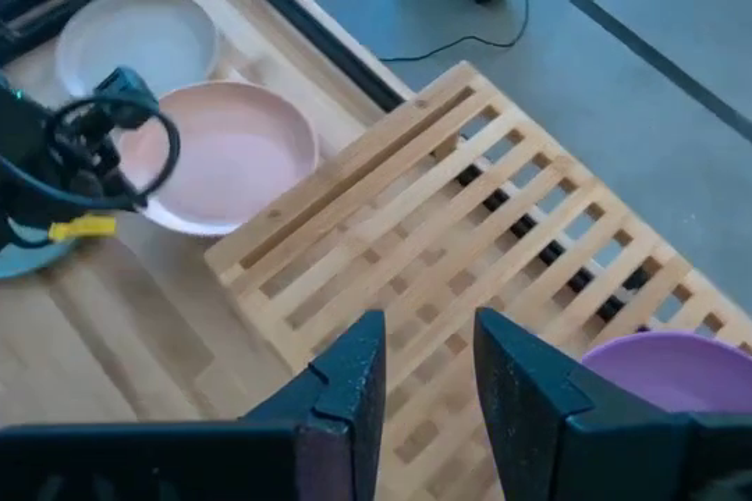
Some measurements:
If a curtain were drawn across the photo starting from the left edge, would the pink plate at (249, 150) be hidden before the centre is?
yes
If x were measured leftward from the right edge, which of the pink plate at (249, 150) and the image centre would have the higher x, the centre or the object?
the object
